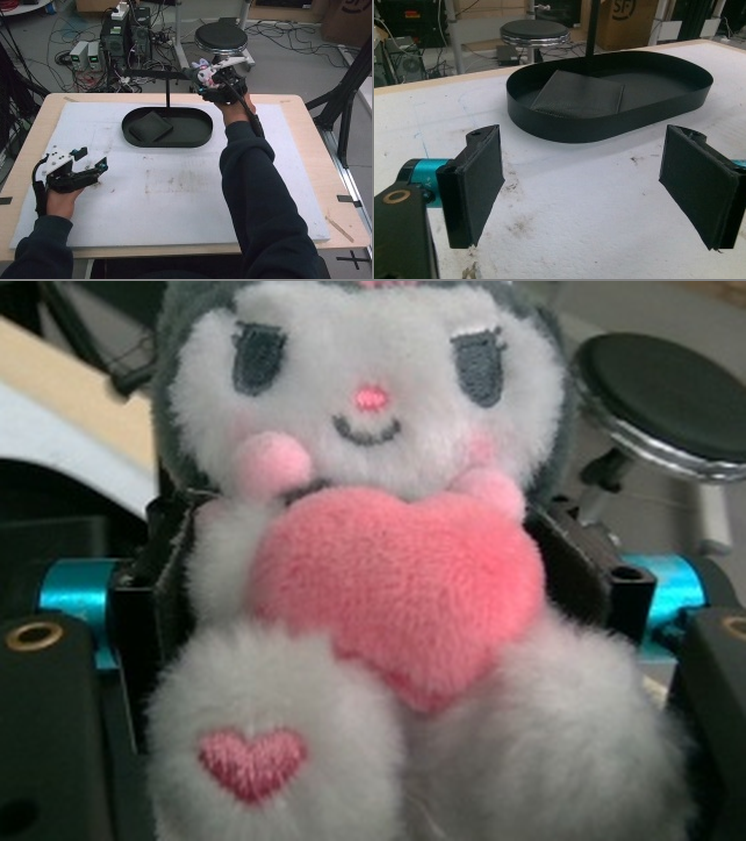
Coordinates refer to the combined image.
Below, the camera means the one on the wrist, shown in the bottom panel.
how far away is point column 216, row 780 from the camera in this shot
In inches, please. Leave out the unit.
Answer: 2.4
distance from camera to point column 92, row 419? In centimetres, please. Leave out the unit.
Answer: 41.0
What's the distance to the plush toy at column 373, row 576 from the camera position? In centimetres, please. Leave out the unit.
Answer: 6.8
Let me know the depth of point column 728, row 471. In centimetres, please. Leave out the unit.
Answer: 88.8
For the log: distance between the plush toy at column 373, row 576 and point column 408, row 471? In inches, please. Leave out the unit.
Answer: 0.9
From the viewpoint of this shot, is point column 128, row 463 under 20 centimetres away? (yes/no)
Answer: No.
